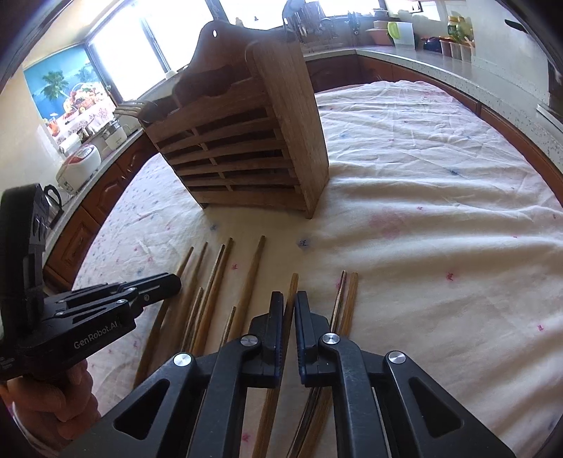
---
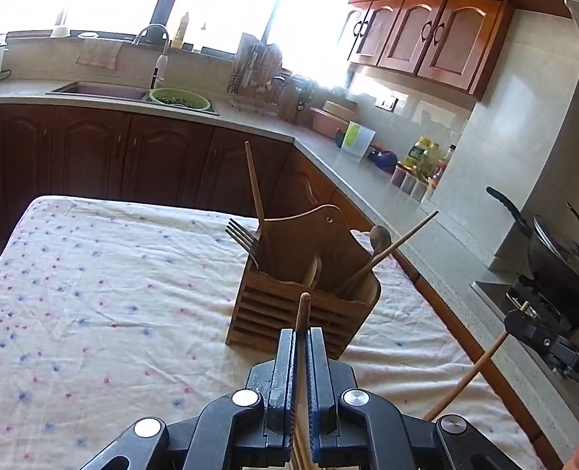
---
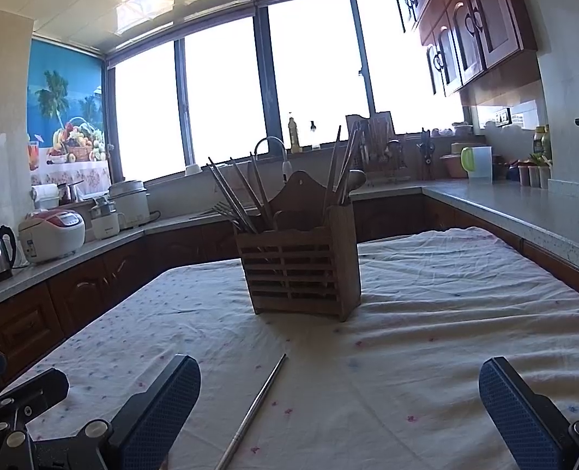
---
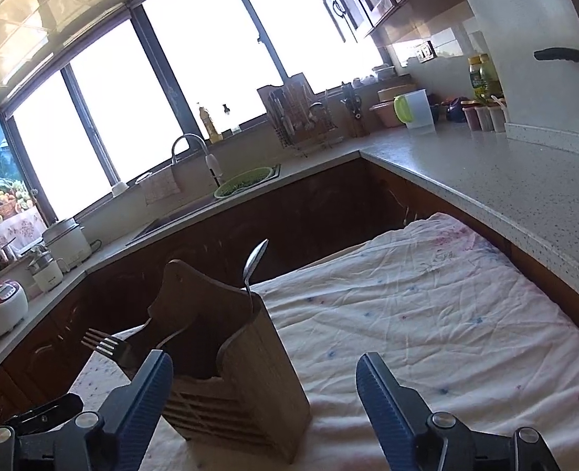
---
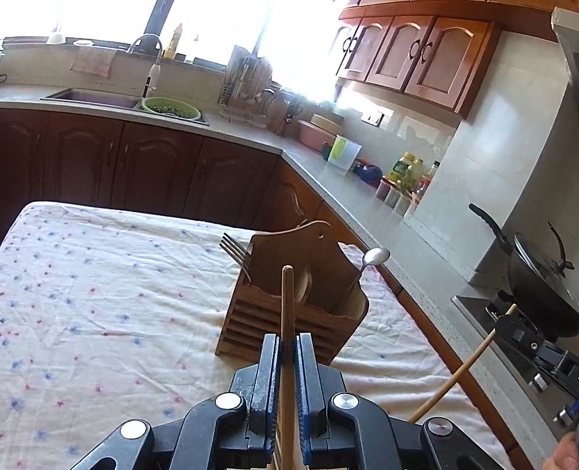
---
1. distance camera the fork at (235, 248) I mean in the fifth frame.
11.5 inches
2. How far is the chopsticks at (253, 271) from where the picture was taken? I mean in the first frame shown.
6.2 inches
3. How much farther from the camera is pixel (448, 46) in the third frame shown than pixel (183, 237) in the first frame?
44.8 inches
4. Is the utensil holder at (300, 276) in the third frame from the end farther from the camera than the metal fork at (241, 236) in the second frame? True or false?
true
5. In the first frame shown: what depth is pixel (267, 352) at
2.9 inches
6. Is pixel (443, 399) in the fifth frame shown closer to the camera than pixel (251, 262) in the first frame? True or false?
false
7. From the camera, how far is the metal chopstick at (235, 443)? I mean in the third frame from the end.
8.3 inches
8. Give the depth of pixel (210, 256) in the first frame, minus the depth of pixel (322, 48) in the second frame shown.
-63.6 inches
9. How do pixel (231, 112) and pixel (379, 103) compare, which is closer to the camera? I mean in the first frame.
pixel (231, 112)
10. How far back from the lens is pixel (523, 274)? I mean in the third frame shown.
15.6 inches
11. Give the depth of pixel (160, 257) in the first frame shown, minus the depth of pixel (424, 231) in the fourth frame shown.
-11.9 inches
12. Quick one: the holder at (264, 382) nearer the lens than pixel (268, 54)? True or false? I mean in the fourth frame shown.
true
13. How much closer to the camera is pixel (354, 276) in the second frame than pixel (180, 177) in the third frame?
72.6 inches
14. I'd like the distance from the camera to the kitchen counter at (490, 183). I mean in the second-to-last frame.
18.6 inches
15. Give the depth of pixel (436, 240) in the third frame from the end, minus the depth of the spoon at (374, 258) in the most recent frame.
11.1 inches
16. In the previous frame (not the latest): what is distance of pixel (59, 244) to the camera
61.4 inches
